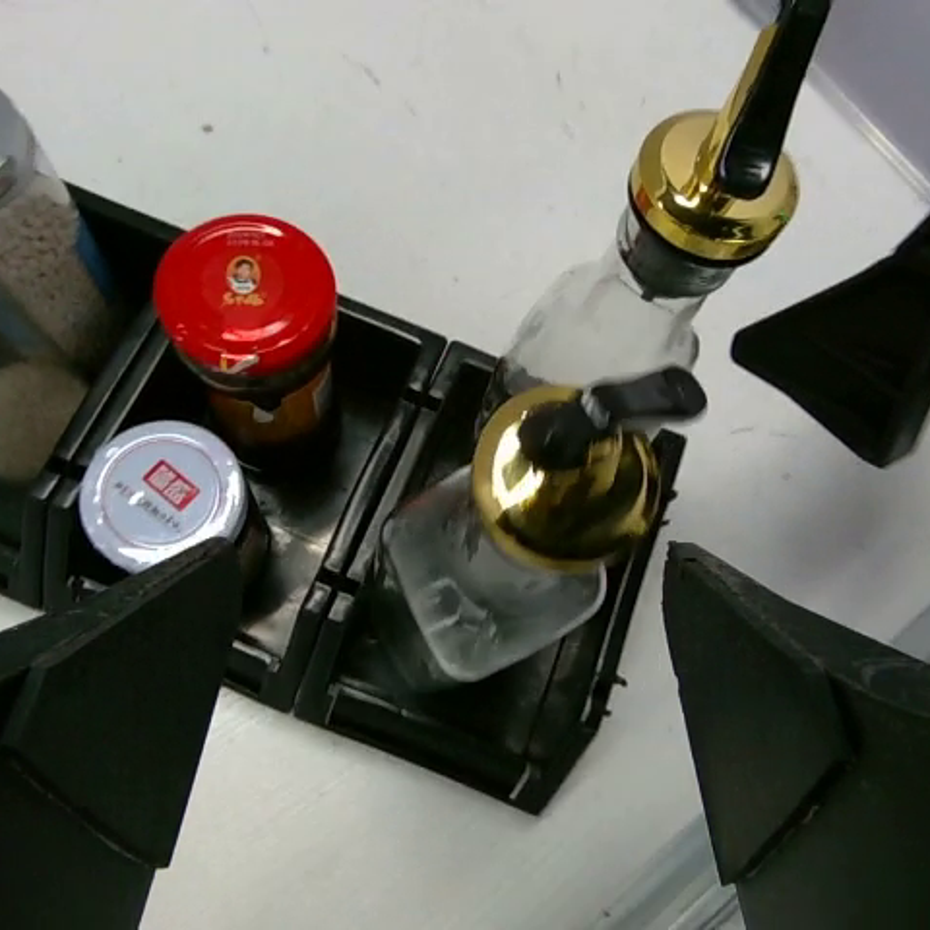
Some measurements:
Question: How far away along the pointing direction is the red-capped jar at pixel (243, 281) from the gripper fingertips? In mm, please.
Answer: Approximately 151 mm

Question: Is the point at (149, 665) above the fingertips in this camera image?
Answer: No

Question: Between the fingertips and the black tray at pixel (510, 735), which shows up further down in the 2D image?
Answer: The black tray at pixel (510, 735)

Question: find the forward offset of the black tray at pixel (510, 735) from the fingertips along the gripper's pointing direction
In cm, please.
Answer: Approximately 5.5 cm

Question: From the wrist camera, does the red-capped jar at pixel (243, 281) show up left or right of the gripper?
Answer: Left

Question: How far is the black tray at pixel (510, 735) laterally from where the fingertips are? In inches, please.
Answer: Right by 0.9 in

